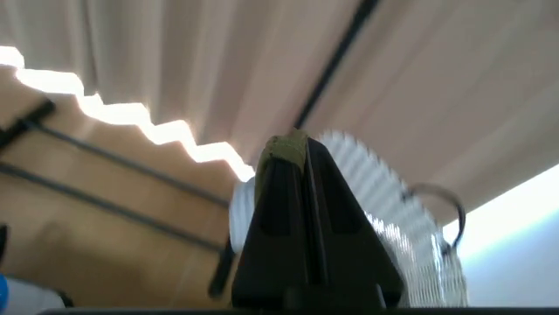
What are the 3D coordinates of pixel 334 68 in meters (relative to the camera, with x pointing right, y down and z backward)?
(0.141, -0.233, -0.731)

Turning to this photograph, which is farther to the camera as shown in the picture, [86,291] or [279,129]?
[279,129]

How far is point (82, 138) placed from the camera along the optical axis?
32.15 inches

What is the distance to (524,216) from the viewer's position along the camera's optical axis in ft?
2.573

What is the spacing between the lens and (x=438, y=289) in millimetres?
501

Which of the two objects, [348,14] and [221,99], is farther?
[221,99]

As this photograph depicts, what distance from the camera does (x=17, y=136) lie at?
0.751 m

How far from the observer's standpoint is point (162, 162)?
870 millimetres

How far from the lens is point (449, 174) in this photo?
959 millimetres

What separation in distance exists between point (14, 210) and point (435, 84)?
1.100 metres

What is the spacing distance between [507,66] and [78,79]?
1.224 meters

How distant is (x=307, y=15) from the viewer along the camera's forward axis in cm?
67.8

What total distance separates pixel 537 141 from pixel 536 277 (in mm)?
356

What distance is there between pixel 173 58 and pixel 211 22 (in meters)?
0.165

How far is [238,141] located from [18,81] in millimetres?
681

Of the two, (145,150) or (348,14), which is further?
(145,150)

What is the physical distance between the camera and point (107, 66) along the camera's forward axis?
0.863m

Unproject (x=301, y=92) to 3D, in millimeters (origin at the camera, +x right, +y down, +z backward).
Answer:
(67, -198, -846)

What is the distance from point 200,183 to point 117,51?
1.485 feet

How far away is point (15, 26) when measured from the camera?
822 millimetres

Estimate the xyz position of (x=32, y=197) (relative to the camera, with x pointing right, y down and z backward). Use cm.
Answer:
(-61.0, 9.4, -69.0)
